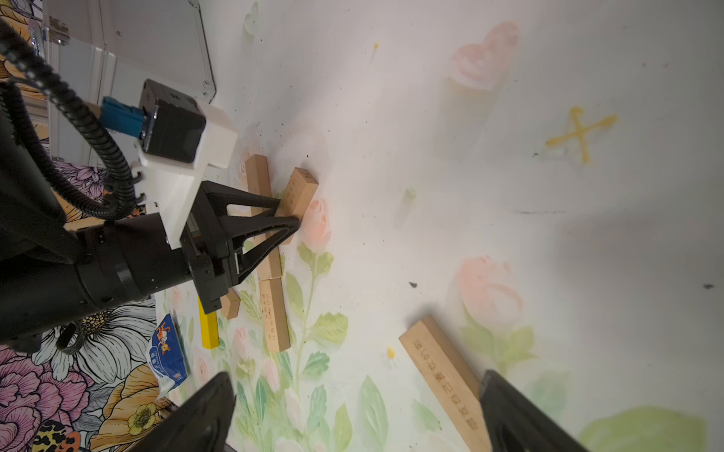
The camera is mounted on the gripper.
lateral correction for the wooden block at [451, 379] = right
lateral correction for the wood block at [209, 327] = left
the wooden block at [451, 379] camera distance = 0.158 m
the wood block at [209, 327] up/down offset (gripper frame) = down 0.215 m
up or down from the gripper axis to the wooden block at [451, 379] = down
